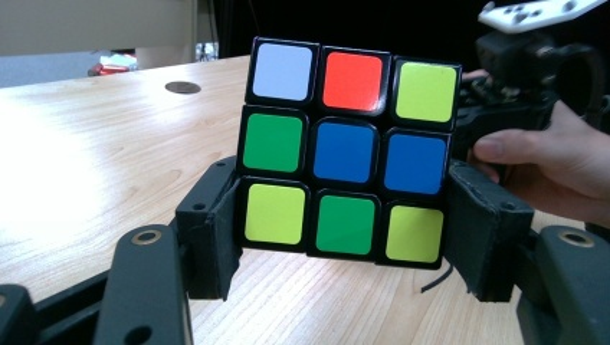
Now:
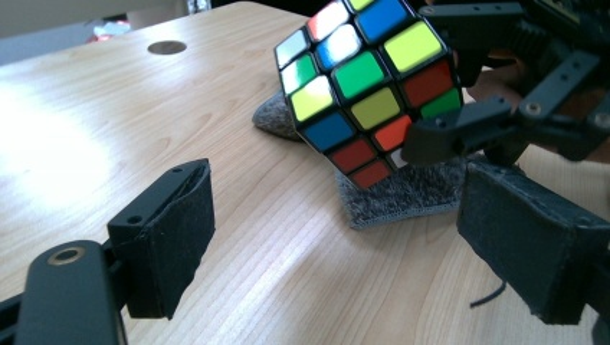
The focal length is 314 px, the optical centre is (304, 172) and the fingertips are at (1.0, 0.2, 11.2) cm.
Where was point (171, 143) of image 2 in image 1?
[182, 175]
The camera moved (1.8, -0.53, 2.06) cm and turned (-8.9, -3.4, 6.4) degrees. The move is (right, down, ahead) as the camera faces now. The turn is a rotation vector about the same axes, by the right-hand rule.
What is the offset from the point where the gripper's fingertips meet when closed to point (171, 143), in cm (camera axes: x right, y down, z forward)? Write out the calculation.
In image 1: (182, 175)
Lens distortion: small
Corrected for the turn = (182, 175) rotated by (8.9, 3.4, -6.4) degrees = (201, 139)
Disparity in x = 201 - 171 = 30 px
Pixels from centre = 201 - 304 = -103 px
Depth = (focal length · move right - pixels from centre · move ahead) / disparity = (314 · 1.8 - (-103) · 2.06) / 30 = (565.2 - (-212.18)) / 30 = 777.38 / 30 = 25.9 cm
Right of the camera = (x - centre x) · depth / focal length = (171 - 304) · 25.9 / 314 = -11.0 cm
Down from the camera = (y - centre y) · depth / focal length = (143 - 172) · 25.9 / 314 = -2.4 cm
From the fingertips = (right, down, depth) - fingertips = (-11.0, -2.4, 25.9) - (1.0, 0.2, 11.2) = (-12.0, -2.6, 14.7) cm
Between the fingers? no
